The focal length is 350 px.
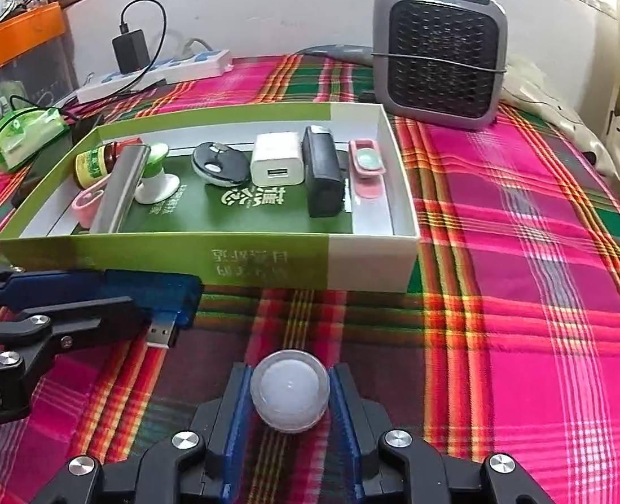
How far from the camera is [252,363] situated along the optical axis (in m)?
0.135

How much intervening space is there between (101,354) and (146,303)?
0.035 m

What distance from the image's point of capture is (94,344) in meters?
0.108

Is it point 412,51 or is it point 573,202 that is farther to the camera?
point 412,51

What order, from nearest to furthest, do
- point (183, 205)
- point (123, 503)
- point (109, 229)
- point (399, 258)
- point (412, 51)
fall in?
point (123, 503), point (399, 258), point (109, 229), point (183, 205), point (412, 51)

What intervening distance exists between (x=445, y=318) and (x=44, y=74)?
2.440 ft

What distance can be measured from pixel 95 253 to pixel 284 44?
1.595 ft

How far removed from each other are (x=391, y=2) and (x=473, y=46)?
0.074 meters

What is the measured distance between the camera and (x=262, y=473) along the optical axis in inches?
4.07

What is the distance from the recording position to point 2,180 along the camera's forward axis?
0.284 metres

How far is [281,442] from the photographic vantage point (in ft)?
0.368

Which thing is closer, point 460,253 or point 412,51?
point 460,253

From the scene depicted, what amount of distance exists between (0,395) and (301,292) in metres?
0.129

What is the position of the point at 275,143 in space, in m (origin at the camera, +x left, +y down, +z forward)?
(0.022, -0.072, 0.220)

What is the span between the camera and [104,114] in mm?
366

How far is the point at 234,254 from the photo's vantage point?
145mm

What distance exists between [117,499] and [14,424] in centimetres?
11.5

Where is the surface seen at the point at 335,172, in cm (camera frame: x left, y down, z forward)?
(-1.4, -4.2, 18.2)

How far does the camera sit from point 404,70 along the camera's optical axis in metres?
0.256

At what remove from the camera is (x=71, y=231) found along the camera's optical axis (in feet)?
0.648

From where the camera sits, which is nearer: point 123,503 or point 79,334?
point 123,503

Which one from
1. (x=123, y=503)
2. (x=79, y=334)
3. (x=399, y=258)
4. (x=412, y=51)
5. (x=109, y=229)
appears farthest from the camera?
(x=412, y=51)

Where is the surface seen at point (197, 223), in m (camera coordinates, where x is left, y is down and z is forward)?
(0.065, -0.017, 0.195)
